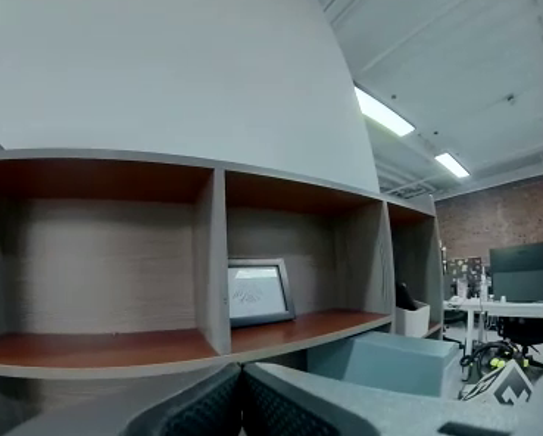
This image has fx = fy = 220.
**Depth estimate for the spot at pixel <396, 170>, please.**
Around 3863 mm.

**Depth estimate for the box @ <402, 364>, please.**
Around 231 mm.

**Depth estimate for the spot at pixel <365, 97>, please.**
Around 1666 mm.

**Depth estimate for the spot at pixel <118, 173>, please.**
Around 213 mm.

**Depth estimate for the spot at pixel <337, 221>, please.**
Around 477 mm.

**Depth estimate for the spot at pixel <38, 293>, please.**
Around 191 mm.

